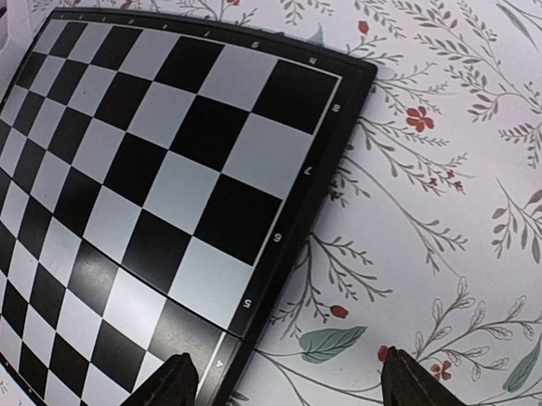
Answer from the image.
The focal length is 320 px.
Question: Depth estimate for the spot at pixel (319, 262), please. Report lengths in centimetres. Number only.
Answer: 14.5

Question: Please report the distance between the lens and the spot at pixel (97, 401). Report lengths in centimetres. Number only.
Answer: 14.1

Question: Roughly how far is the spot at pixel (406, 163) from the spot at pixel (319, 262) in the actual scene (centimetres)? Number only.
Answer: 6.4

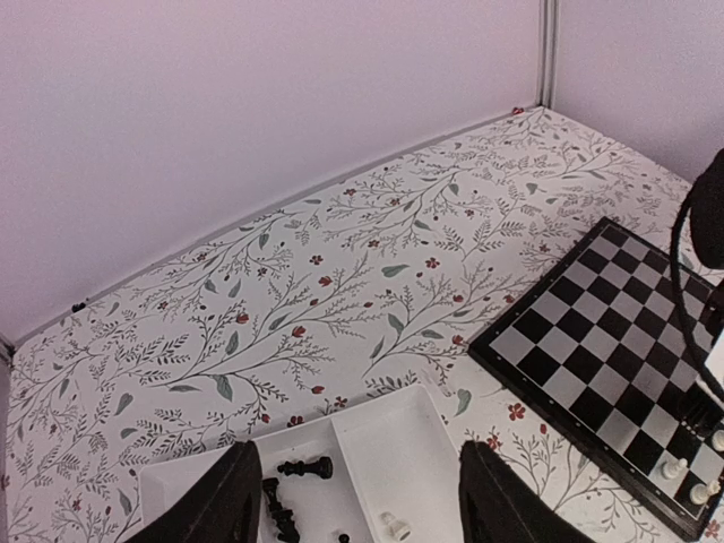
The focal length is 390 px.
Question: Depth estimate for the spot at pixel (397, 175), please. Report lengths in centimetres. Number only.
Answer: 58.6

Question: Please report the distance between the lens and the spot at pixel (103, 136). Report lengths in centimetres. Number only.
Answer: 40.9

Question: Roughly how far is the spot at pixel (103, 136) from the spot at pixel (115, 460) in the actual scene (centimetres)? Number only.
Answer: 39.2

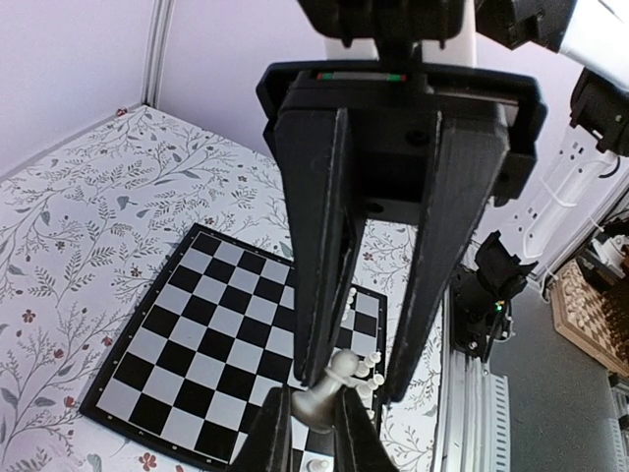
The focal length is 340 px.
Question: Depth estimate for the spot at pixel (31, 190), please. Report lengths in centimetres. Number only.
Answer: 37.8

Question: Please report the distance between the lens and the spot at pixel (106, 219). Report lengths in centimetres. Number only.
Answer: 39.8

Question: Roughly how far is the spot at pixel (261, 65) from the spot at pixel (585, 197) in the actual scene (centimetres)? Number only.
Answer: 71.9

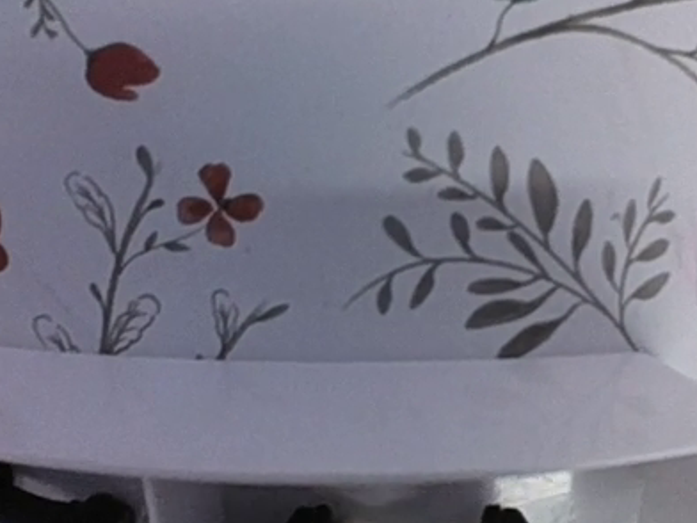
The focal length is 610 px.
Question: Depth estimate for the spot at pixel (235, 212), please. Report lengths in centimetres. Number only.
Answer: 9.0

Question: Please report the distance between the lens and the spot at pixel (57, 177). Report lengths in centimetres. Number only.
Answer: 8.9

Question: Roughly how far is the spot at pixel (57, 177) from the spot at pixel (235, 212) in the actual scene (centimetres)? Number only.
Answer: 3.0

